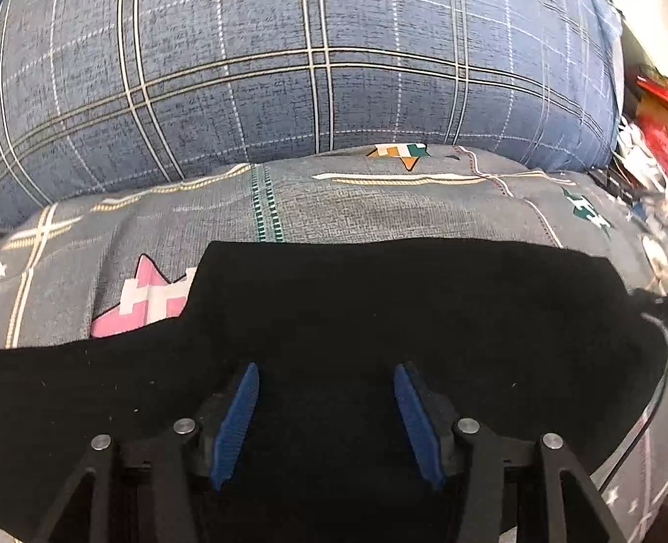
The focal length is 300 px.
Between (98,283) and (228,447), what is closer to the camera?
(228,447)

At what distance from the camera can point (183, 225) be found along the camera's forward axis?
0.193 m

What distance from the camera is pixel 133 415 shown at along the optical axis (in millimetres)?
97

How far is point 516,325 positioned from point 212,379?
0.149 metres

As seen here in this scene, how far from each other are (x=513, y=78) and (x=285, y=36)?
0.273 meters

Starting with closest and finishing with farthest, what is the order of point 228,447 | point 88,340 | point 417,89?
1. point 228,447
2. point 88,340
3. point 417,89

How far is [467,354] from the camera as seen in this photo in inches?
4.88

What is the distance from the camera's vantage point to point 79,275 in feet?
0.508

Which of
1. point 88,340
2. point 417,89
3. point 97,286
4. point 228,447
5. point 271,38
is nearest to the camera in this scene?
point 228,447

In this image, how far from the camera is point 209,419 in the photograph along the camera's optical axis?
0.075m

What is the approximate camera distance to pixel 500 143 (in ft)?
1.077

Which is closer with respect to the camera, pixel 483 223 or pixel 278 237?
pixel 278 237

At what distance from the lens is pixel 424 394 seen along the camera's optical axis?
3.55 inches

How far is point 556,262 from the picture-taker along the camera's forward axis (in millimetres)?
158

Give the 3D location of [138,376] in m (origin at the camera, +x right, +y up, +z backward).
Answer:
(-0.089, -0.046, -0.109)

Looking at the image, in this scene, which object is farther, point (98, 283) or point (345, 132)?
point (345, 132)

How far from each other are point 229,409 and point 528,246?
0.190m

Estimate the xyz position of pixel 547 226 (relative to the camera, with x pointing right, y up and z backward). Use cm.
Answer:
(20.3, 4.5, -23.1)

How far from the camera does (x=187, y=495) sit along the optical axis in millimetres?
46

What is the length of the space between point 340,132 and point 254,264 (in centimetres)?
19.2

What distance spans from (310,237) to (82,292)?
16.2cm

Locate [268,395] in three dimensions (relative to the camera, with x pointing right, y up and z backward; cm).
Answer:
(-2.6, -4.9, -11.0)

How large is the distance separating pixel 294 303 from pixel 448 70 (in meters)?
0.291
